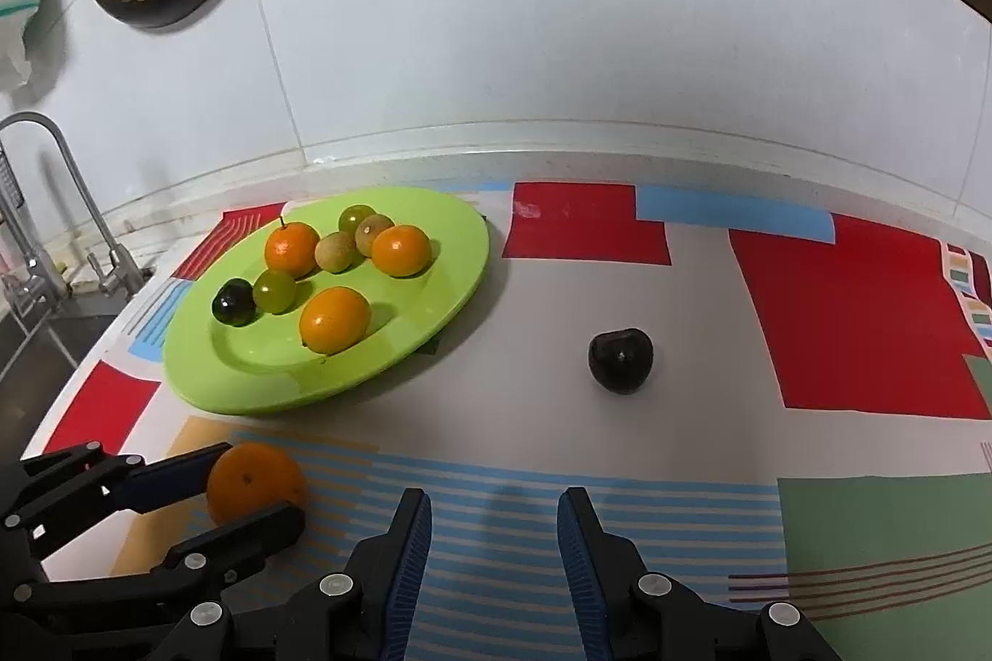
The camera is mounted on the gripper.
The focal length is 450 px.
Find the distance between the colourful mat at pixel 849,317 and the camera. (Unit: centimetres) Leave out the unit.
20.6

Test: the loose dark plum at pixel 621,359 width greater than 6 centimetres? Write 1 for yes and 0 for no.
0

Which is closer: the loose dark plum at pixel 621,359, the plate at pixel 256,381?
loose dark plum

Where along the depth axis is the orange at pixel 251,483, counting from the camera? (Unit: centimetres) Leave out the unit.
14.4

